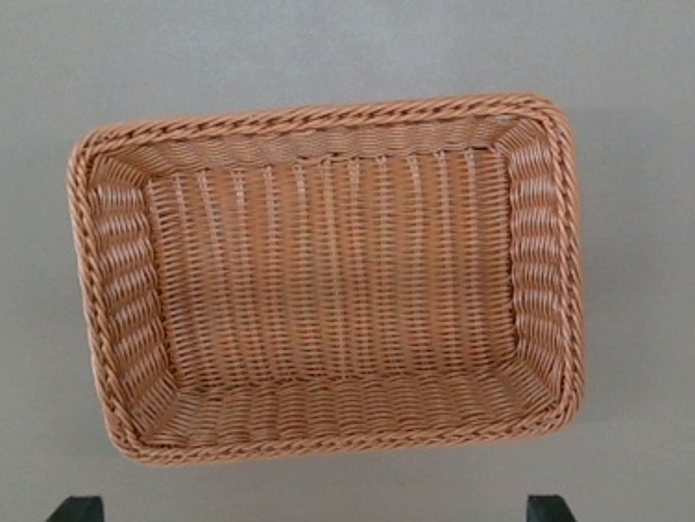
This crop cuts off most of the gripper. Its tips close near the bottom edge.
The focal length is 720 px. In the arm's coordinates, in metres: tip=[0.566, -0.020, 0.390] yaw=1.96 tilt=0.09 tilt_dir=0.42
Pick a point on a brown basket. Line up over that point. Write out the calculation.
Brown basket: at (313, 278)
Where the gripper would land: (347, 232)
Offset right in the image ≈ -0.027 m
Offset up in the image ≈ -0.035 m
Image right, in the arm's axes = (cos(yaw), sin(yaw)) = (cos(1.96), sin(1.96)) = (-0.379, 0.925)
Image up, in the arm's axes = (-sin(yaw), cos(yaw)) = (-0.925, -0.379)
Move = offset right * image right + offset up * image up = -0.027 * (-0.379, 0.925) + (-0.035) * (-0.925, -0.379) = (0.043, -0.012) m
Target = tip + move = (0.566, -0.020) + (0.043, -0.012) = (0.609, -0.032) m
Length of the move = sqrt(0.043^2 + (-0.012)^2) = 0.045 m
Lined up already (within 0.02 m)? 0.045 >= 0.02, so no
